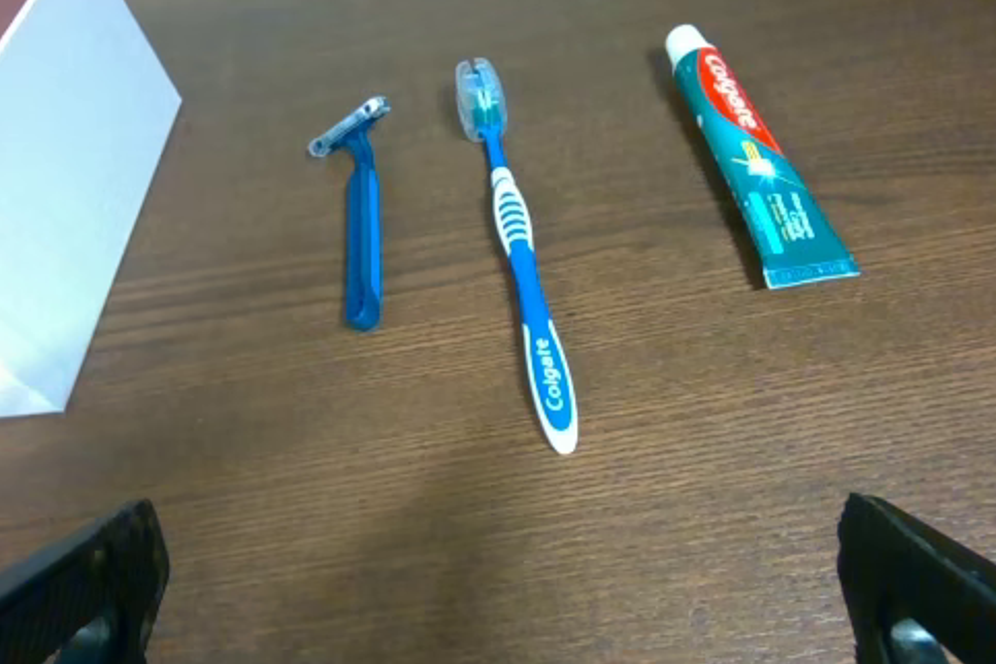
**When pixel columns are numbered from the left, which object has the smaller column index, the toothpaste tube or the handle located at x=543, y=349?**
the handle

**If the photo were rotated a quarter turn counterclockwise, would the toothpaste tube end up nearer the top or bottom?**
top

